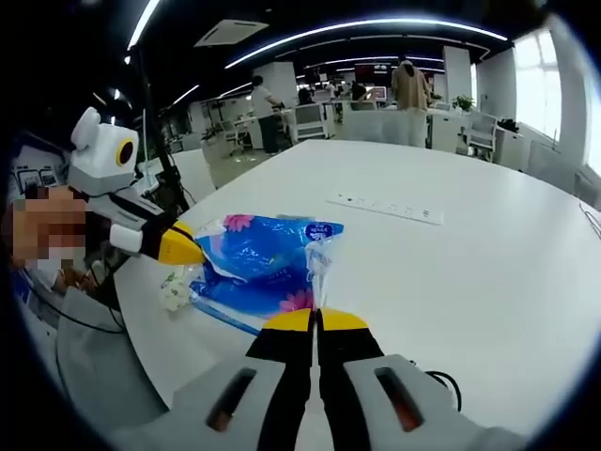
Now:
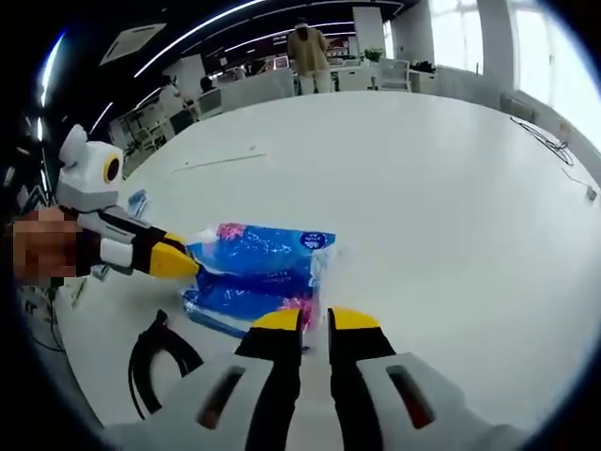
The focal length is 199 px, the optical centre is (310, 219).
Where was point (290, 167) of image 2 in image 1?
[466, 248]
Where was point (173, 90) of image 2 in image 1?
[264, 92]
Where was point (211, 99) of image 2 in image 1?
[309, 112]
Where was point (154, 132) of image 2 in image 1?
[238, 126]
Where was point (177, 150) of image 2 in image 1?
[312, 171]
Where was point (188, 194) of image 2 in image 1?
[376, 243]
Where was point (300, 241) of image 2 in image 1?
moved
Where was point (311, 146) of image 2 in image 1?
[472, 228]
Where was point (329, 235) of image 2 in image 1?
moved
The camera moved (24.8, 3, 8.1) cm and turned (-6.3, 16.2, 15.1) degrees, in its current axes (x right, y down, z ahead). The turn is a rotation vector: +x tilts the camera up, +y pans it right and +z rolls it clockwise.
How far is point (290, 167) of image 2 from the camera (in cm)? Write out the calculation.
Match in image 1: (466, 248)
Lens distortion: too large to triangulate
Estimated depth ≈ 30.1 cm
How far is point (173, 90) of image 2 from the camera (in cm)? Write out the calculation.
Match in image 1: (264, 92)
Lens distortion: too large to triangulate
Estimated depth ≈ 236.7 cm
